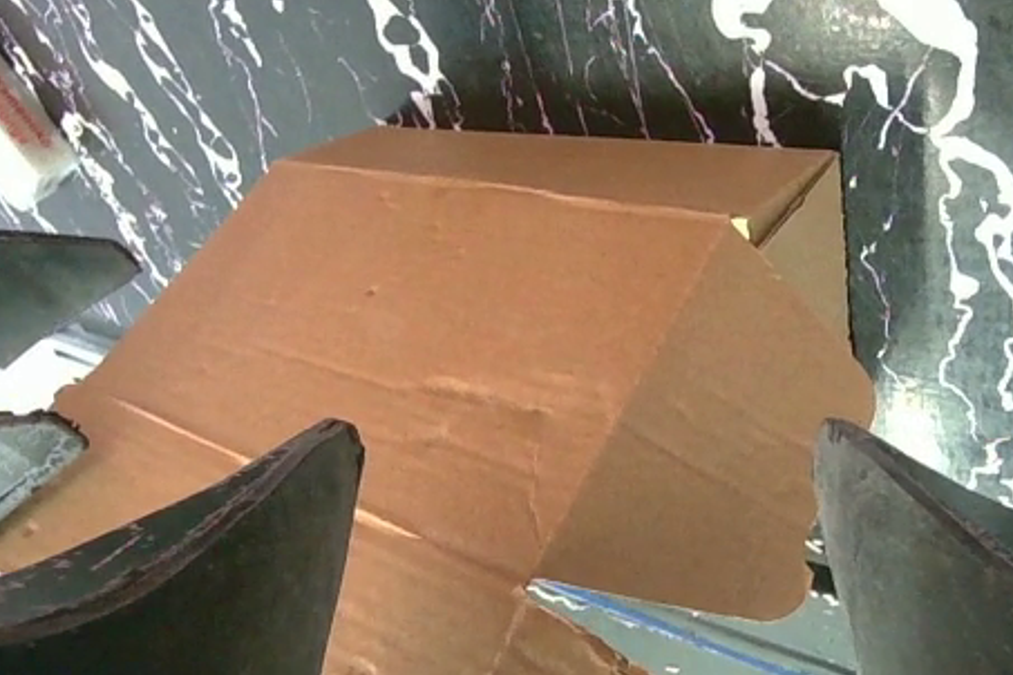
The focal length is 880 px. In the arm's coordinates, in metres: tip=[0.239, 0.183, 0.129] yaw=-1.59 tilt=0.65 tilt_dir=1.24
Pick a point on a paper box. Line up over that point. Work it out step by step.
Paper box: pixel (578, 338)
Going straight down, the gripper lands at: (759, 271)
Gap right in the image ≈ -0.025 m
Gap up in the image ≈ -0.008 m
Image right, in the arm's axes = (cos(yaw), sin(yaw)) = (cos(-1.59), sin(-1.59)) = (-0.019, -1.000)
Image up, in the arm's axes = (-sin(yaw), cos(yaw)) = (1.000, -0.019)
Move = gap right · image right + gap up · image up = -0.025 · (-0.019, -1.000) + (-0.008) · (1.000, -0.019) = (-0.008, 0.025) m
Goal = tip + move = (0.239, 0.183) + (-0.008, 0.025) = (0.231, 0.208) m
Length of the move = √((-0.008)² + 0.025²) = 0.026 m
Lined up already (within 0.02 m)? 0.026 ≥ 0.02, so no
